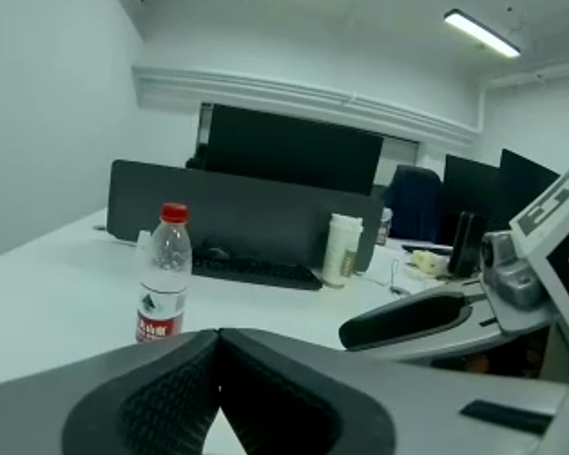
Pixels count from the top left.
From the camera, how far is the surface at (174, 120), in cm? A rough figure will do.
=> About 326 cm.
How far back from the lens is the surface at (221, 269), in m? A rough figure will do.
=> The depth is 0.68 m.
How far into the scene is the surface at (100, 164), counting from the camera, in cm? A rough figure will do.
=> Roughly 218 cm.
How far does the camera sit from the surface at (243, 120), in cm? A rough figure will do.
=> Roughly 81 cm from the viewpoint.
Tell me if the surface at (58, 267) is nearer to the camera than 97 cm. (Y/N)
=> Y
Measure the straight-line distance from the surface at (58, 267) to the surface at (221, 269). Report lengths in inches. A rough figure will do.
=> Around 16 in, point to point.
